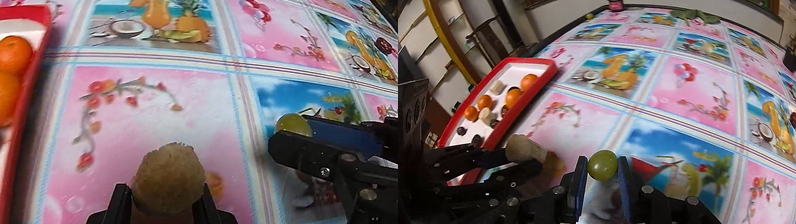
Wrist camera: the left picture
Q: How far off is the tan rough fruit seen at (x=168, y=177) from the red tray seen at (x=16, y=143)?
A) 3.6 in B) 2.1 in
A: A
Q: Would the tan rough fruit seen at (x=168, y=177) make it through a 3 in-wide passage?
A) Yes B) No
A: A
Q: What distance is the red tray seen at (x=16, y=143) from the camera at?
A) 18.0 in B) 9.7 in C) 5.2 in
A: C
